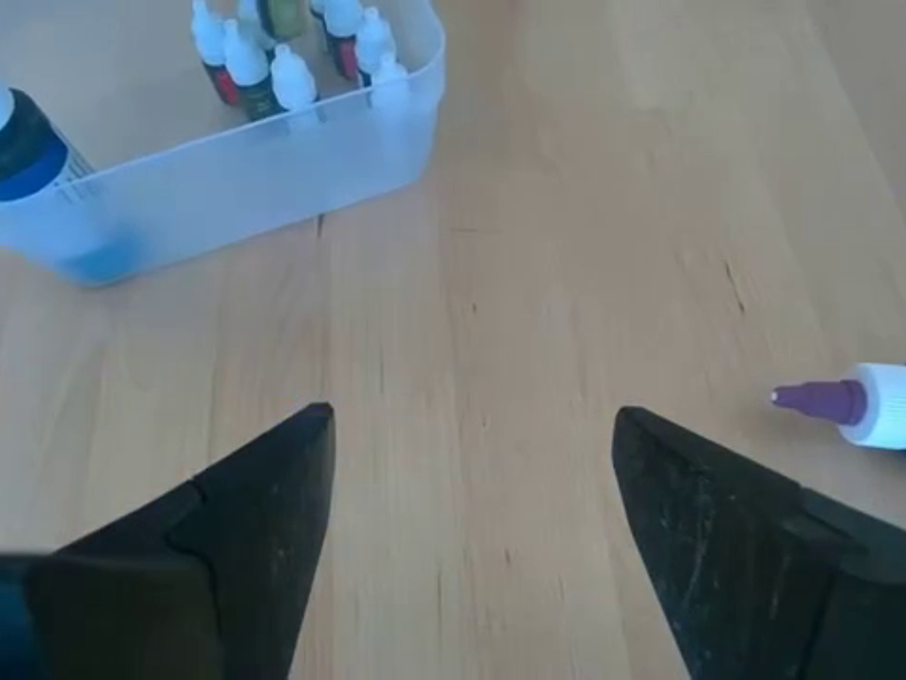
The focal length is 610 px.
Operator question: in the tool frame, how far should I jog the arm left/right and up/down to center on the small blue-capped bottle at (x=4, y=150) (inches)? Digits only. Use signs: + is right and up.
-5.6, 1.7
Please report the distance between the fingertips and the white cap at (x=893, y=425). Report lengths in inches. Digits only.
6.3
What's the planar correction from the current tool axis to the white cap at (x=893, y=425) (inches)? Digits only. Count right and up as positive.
5.5, -1.5
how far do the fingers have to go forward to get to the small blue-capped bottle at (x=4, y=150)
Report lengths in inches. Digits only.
4.2
